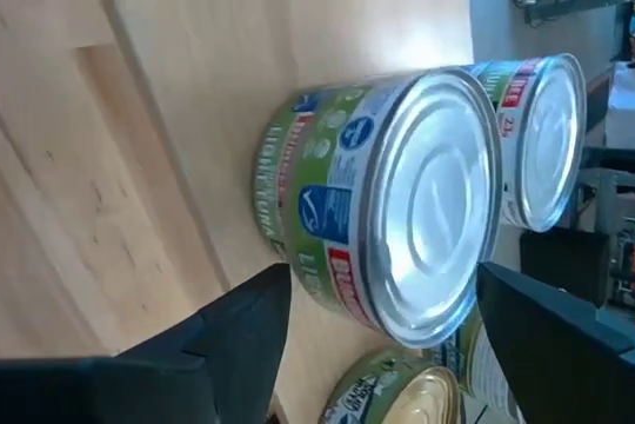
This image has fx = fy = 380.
Left or right of the gripper: the tuna tin seen at (535, 87)?
Options: left | right
right
What planar move lines the claw up with the silver-lidded tin seen at (390, 207), no forward motion?
0.0 cm to the left, then 1.9 cm up
With 10 cm more along my pointing direction, would I still be short of the tuna tin seen at (535, 87)?
Options: No | Yes
No
Along the direction of approach, how far does the silver-lidded tin seen at (390, 207) lie ahead of the tips?
0.7 cm
Point the gripper at the tuna tin seen at (535, 87): going by the camera picture, up or down?
Options: up | down
up
